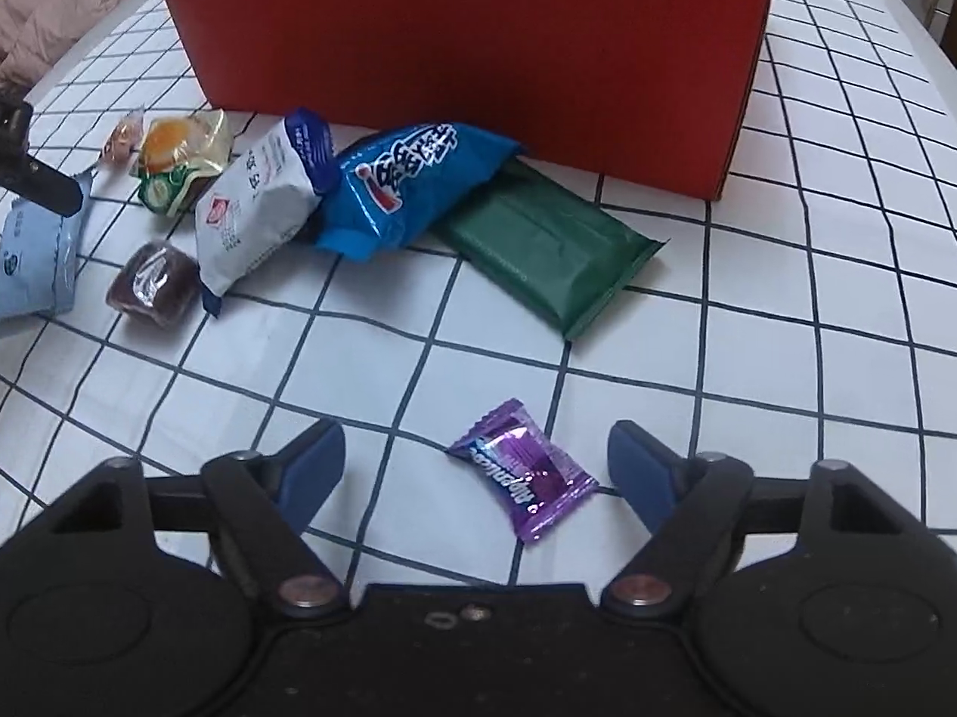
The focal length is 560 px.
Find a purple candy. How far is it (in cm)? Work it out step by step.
Position in the image: (525, 467)
Edge pixels: (481, 418), (564, 518)
Size in pixels = √((564 - 481)² + (518 - 418)²) = 130 px
Actual size ≈ 4.0 cm
Depth = focal length · actual size / size in pixels = 560 · 4.0 / 130 = 17.2 cm
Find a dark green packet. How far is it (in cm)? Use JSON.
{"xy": [550, 244], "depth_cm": 20.6}
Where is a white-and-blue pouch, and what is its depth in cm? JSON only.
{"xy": [261, 205], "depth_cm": 19.7}
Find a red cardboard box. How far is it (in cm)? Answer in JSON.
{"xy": [466, 47], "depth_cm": 20.5}
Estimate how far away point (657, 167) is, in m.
0.224
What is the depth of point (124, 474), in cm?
7.6
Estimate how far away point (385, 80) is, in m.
0.236
